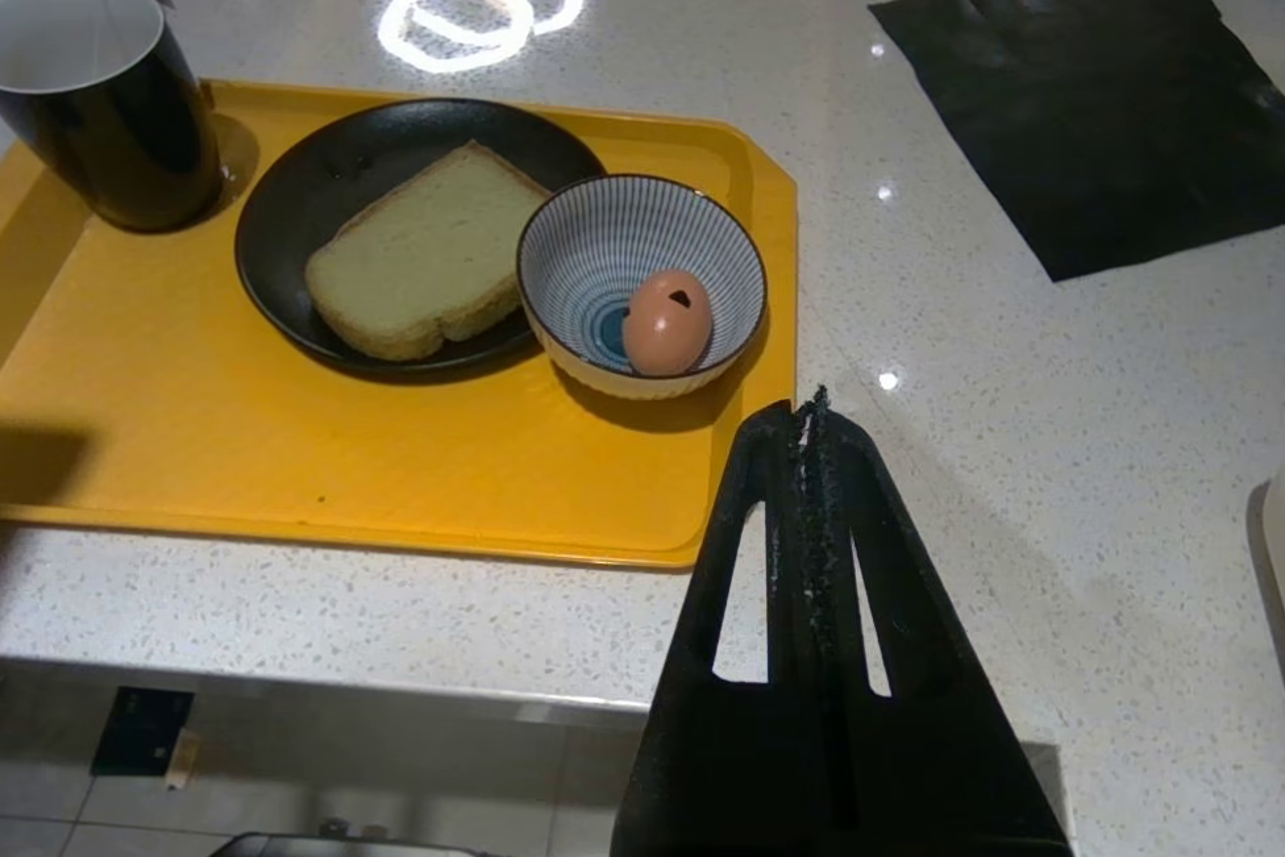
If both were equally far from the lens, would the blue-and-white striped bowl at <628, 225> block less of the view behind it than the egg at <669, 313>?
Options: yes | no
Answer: no
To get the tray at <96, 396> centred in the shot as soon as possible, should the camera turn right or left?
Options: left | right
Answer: left
